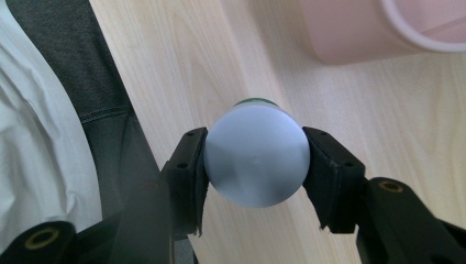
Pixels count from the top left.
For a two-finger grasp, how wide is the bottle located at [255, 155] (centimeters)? around 3.8 centimeters
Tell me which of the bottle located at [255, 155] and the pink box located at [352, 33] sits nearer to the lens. the bottle
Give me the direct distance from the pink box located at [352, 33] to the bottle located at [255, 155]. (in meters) around 0.077 meters
